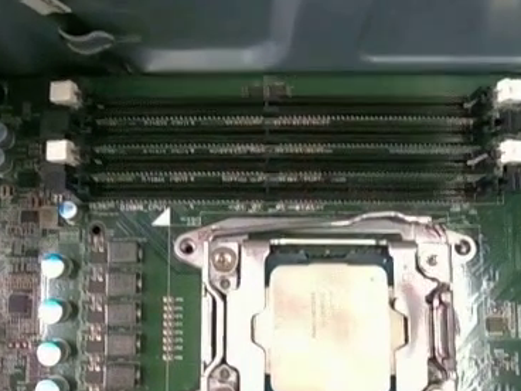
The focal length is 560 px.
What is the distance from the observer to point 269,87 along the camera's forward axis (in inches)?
8.10

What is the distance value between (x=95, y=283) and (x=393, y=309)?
0.328ft

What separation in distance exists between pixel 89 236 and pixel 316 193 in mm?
80

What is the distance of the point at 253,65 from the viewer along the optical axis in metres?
0.206

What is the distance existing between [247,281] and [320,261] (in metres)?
0.026

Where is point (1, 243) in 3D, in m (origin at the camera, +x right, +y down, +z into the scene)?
(-0.090, 0.016, 0.189)

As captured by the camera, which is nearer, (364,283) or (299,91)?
(364,283)

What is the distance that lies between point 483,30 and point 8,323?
18.3cm

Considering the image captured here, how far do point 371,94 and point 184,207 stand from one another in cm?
7.7

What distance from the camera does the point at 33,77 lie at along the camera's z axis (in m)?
0.204

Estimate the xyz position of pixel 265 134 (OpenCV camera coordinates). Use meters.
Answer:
(0.001, -0.021, 0.198)

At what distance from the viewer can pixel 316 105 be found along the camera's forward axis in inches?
7.95

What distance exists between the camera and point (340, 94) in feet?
0.677

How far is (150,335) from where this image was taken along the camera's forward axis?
185 millimetres

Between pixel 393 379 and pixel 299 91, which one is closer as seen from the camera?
pixel 393 379

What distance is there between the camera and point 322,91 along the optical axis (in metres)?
0.206

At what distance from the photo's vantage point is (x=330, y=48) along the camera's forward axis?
0.196 meters

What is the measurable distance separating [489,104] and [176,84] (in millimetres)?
107

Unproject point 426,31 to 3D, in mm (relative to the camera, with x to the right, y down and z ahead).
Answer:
(52, -51, 187)

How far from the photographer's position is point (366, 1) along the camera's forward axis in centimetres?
17.0

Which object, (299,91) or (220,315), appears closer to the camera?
(220,315)
